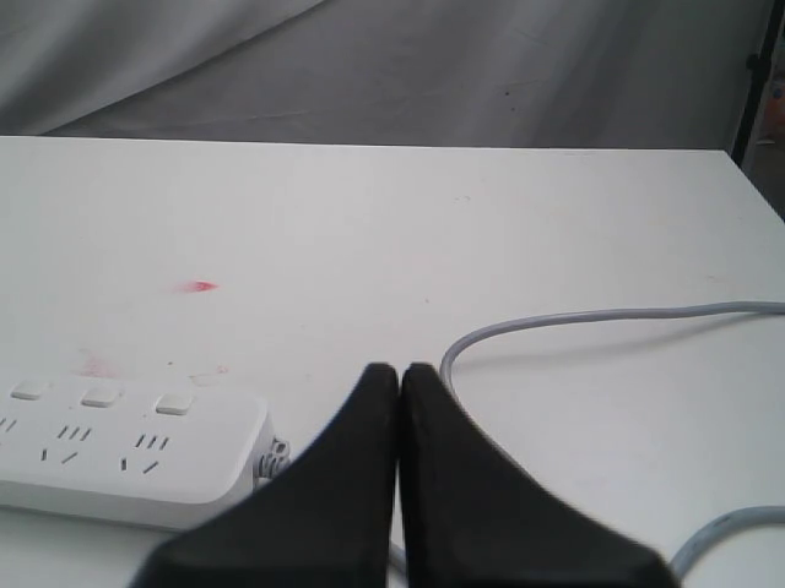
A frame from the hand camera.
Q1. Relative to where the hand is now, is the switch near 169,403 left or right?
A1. Aligning the TCP with the switch near 169,403 requires a shift to the left.

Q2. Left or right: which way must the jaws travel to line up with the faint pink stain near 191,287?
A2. Compared with the jaws, the faint pink stain near 191,287 is off to the left.

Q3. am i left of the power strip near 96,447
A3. Nope

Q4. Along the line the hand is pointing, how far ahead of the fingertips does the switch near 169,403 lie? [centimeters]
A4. The fingertips would come level with the switch near 169,403 after a forward move of 17.3 cm.

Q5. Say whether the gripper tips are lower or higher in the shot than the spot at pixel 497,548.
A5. The gripper tips are higher in the shot.

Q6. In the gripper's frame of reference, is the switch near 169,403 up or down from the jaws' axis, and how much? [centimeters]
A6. The up/down offset of the switch near 169,403 from the tool axis, in the tool frame, is 10.4 cm down.

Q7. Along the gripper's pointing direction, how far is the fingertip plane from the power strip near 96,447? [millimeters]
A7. Depth-wise, along the approach, the power strip near 96,447 lies in front of the fingers by 148 mm.

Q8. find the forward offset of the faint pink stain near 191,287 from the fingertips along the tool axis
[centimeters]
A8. The gripper's remaining advance to be level with the faint pink stain near 191,287 is 33.3 cm.

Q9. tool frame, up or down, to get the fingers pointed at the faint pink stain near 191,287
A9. For pointing at the faint pink stain near 191,287, the required vertical shift in the end effector's frame is down.

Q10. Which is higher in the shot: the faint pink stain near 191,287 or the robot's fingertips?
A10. The faint pink stain near 191,287 is higher in the shot.

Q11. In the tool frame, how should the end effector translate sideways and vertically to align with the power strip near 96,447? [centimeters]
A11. In the end effector's frame, pointing the fingers straight at the power strip near 96,447 calls for a shift of 14.3 cm to the left and 11.2 cm down.

